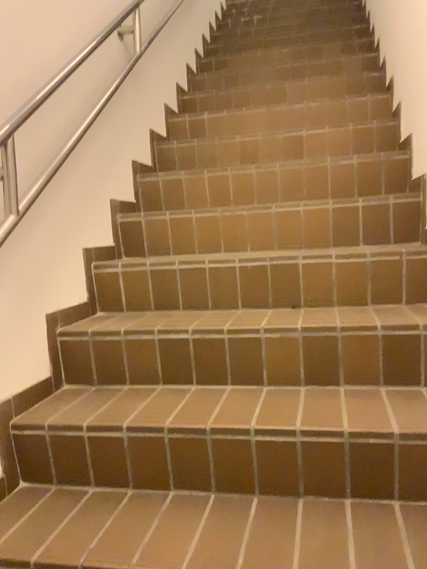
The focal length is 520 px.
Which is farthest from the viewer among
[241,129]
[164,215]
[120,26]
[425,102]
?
[241,129]

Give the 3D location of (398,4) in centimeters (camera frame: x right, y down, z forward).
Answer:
(77, -117, 216)

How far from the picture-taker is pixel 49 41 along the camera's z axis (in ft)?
5.42

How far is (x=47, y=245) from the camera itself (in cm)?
161

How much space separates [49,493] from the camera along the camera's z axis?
1.35m

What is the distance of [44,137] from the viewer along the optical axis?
1618 mm

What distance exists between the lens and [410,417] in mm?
1268

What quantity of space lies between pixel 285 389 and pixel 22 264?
81 centimetres

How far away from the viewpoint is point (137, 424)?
1328 millimetres

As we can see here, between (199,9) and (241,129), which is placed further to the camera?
(199,9)

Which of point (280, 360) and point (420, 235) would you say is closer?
point (280, 360)

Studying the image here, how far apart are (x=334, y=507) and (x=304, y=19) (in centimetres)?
398

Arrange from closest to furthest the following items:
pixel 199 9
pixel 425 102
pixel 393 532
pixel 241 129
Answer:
pixel 393 532
pixel 425 102
pixel 241 129
pixel 199 9

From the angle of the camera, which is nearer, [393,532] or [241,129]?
[393,532]

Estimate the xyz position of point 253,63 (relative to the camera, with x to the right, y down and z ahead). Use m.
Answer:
(0.27, -1.50, 3.52)

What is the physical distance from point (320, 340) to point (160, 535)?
66cm

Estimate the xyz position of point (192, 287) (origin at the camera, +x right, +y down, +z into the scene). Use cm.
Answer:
(-7, 1, 180)

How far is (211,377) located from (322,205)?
0.90 m

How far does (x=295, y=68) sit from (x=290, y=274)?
6.94ft

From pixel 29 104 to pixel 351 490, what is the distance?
1358mm

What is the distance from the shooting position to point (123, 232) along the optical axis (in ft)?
6.91

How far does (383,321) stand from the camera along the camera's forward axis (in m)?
1.51

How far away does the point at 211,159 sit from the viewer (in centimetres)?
249
